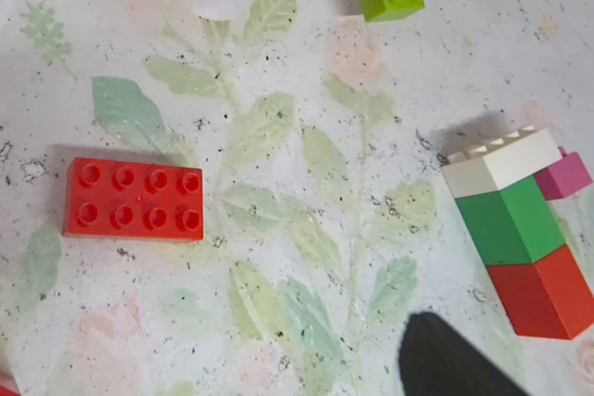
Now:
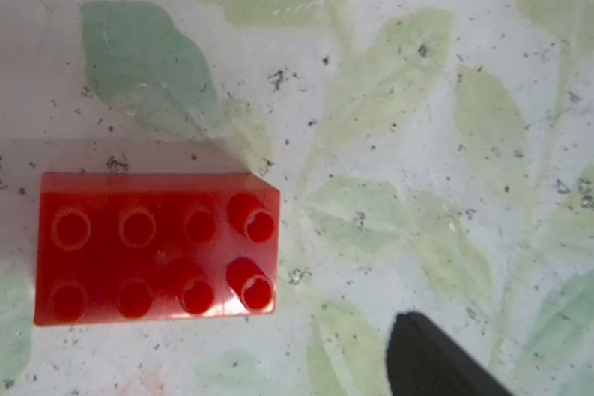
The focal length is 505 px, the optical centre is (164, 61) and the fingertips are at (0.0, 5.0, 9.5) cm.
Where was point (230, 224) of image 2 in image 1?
[176, 184]
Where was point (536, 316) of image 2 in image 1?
[374, 285]
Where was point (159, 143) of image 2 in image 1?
[134, 154]
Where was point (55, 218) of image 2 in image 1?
[82, 168]
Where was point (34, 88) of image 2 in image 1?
[65, 119]
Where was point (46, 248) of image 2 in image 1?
[78, 185]
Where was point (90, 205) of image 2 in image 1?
[101, 166]
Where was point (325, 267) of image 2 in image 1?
[235, 238]
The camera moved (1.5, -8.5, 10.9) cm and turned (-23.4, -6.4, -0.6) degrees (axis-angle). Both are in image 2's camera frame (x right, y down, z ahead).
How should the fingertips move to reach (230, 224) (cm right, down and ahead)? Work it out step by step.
Match in image 1: (176, 184)
Lens distortion: small
Corrected for the turn = (176, 184) rotated by (23.4, 6.4, 0.6) degrees = (233, -25)
Parallax in y = -25 − 224 = -249 px
Pixels from centre = -25 − 61 = -86 px
Depth = (focal length × move down − pixels from centre × move ahead) ÷ parallax = (505 × (-8.5) − (-86) × 10.9) ÷ (-249) = (-4292.5 − (-937.4)) ÷ (-249) = -3355.1 ÷ (-249) = 13.5 cm
Right of the camera ≈ 1.8 cm
Down from the camera ≈ 4.1 cm
Offset = (right, down, depth) − fingertips = (1.8, 4.1, 13.5) − (0.0, 5.0, 9.5) = (1.8, -0.9, 4.0) cm
Between the fingers? no
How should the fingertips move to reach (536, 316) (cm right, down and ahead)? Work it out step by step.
Match in image 1: (374, 285)
Lens distortion: small
Corrected for the turn = (374, 285) rotated by (23.4, 6.4, 0.6) degrees = (420, 73)
Parallax in y = 73 − 316 = -243 px
Pixels from centre = 73 − 61 = 12 px
Depth = (focal length × move down − pixels from centre × move ahead) ÷ parallax = (505 × (-8.5) − 12 × 10.9) ÷ (-243) = (-4292.5 − 130.8) ÷ (-243) = -4423.3 ÷ (-243) = 18.2 cm
Right of the camera ≈ 13.5 cm
Down from the camera ≈ 8.6 cm
Offset = (right, down, depth) − fingertips = (13.5, 8.6, 18.2) − (0.0, 5.0, 9.5) = (13.5, 3.6, 8.7) cm
Between the fingers? no
